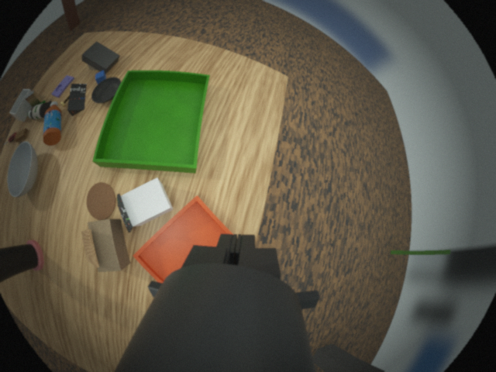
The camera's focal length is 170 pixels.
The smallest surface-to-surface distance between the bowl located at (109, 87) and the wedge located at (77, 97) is 4.3 centimetres.
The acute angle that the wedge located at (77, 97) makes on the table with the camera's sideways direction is 64°.
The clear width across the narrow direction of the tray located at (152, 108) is 24.3 centimetres.
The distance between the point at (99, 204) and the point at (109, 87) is 35.4 centimetres.
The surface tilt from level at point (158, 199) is 0°.
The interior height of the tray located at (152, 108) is 3.6 centimetres.
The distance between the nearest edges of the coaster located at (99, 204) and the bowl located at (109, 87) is 22.7 centimetres.
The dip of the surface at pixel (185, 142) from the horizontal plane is 0°.
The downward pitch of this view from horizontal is 67°.
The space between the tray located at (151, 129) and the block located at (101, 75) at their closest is 9.6 centimetres.
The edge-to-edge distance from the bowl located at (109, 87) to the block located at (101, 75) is 1.7 centimetres.
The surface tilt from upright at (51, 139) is 0°.
